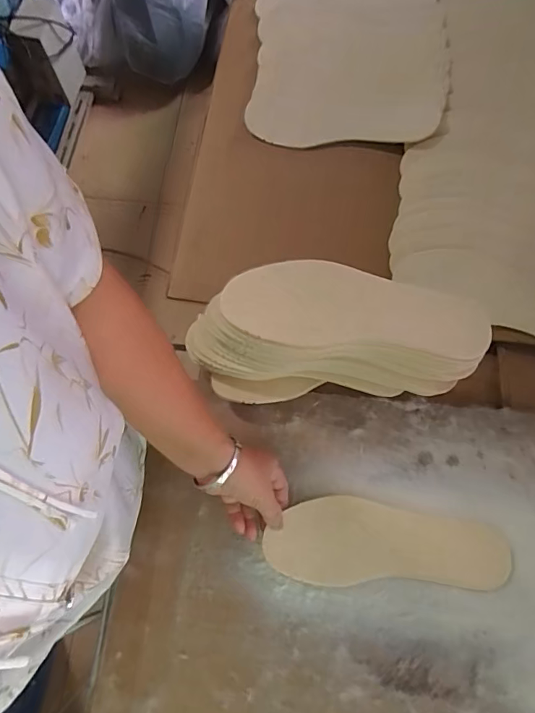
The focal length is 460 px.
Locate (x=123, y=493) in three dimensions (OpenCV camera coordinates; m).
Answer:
(-0.139, 0.132, 0.448)

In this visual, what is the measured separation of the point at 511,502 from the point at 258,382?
0.32 meters

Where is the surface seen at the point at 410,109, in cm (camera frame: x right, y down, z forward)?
(22.9, -39.6, 74.4)

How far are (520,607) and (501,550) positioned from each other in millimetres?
56

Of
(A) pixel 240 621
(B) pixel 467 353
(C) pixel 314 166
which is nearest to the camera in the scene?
(B) pixel 467 353

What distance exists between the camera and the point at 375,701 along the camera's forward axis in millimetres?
477

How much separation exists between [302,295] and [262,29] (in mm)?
649

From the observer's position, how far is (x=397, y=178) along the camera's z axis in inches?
25.31

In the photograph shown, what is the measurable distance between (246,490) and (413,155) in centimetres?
49.5

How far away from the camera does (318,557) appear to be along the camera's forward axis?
1.671 feet

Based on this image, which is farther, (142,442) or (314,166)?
(314,166)

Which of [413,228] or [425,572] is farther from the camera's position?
[413,228]

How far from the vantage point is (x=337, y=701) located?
47.8 cm

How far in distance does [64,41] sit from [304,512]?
173.7 cm

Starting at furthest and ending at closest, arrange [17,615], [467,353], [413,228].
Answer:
1. [413,228]
2. [467,353]
3. [17,615]

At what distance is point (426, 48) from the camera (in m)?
0.69

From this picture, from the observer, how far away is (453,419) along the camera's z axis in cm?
56.4

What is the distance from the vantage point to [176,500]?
553mm

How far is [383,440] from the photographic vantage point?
56.4 centimetres

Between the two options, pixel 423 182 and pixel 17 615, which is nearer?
pixel 17 615

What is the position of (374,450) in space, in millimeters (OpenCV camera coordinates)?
(130, 113, 562)

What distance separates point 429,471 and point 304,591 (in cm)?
20.0

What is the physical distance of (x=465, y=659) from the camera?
486mm
